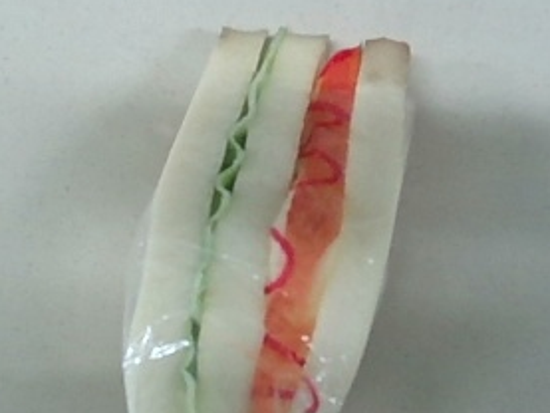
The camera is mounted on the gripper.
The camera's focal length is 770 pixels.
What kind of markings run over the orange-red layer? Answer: It has curvy, squiggly pinkish-red lines on it.
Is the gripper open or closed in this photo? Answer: That can't be told, because no gripper is visible in the photo.
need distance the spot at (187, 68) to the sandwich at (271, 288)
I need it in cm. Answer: 8 cm.
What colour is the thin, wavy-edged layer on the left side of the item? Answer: Light green
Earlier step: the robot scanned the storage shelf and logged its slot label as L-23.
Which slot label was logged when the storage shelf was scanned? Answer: The slot label logged was L-23.
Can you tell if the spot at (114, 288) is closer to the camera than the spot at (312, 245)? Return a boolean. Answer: False
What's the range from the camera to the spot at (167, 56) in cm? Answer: 20 cm.
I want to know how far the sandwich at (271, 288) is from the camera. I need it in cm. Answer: 14 cm.
